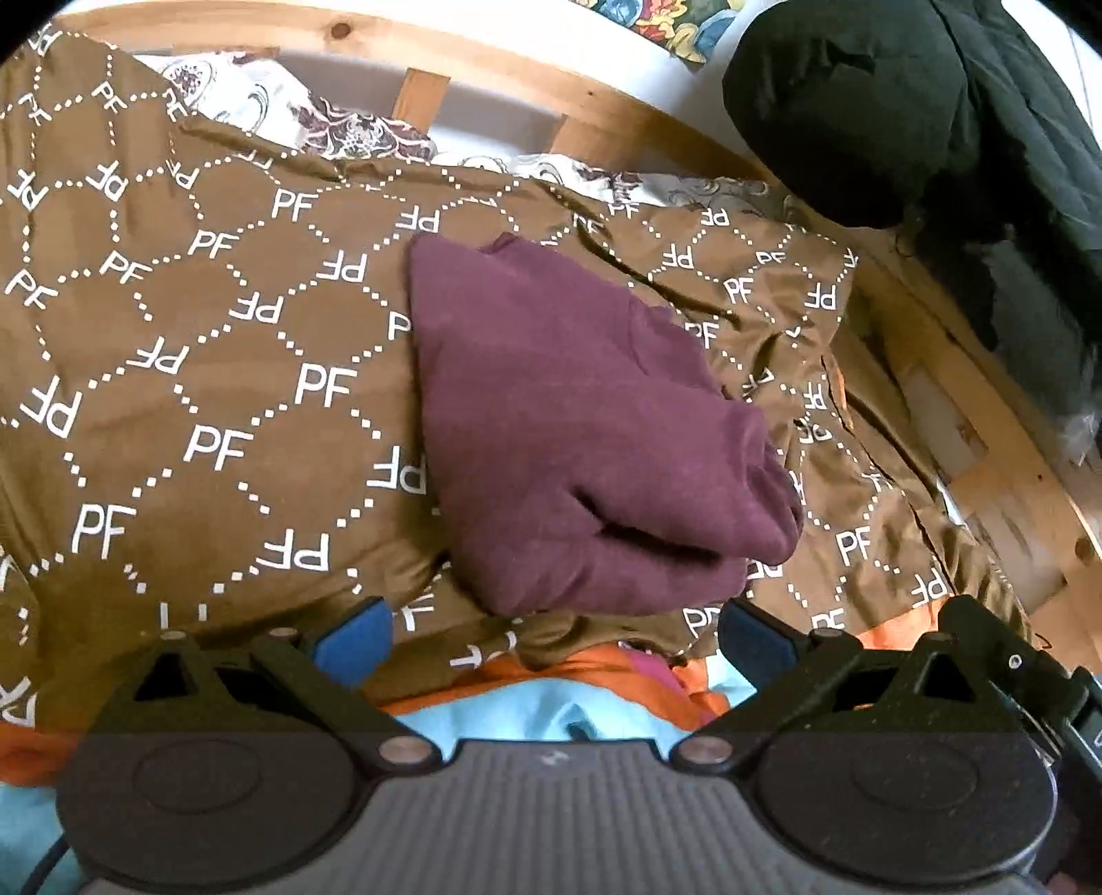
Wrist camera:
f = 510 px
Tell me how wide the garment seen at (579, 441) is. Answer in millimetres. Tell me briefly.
The garment seen at (579, 441) is roughly 168 millimetres across.

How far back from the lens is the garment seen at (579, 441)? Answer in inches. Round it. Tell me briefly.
The depth of the garment seen at (579, 441) is 8 inches.

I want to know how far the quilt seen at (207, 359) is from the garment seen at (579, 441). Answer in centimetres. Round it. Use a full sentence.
The 3D distance between the quilt seen at (207, 359) and the garment seen at (579, 441) comes to 21 centimetres.

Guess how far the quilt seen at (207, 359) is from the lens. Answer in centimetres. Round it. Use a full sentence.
Seen from the camera, the quilt seen at (207, 359) lies at a depth of 23 centimetres.

